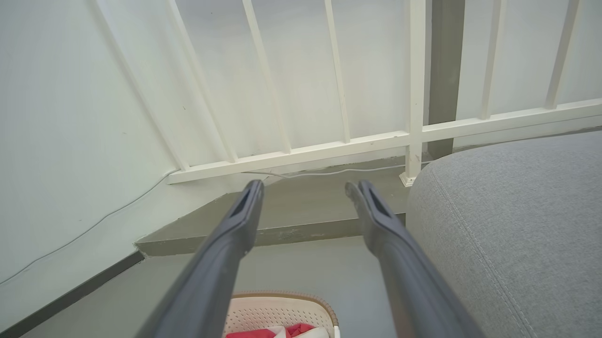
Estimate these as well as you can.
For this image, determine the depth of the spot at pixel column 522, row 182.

Depth: 28.8 centimeters.

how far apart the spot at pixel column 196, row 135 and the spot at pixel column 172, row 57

Just about 26.5 centimeters.

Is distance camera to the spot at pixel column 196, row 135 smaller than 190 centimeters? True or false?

True

